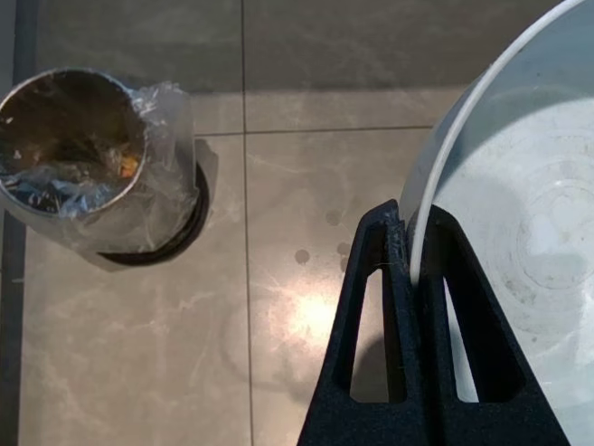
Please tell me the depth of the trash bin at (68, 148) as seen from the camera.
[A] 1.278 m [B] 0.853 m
B
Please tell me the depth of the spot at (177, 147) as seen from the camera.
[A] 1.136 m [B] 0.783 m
B
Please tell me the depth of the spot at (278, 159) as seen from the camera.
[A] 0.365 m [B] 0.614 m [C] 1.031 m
C
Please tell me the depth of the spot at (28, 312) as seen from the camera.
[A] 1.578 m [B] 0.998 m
B
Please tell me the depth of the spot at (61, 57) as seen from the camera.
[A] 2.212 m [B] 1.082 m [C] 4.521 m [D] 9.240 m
B
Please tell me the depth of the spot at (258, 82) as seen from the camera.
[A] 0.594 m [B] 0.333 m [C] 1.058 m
C
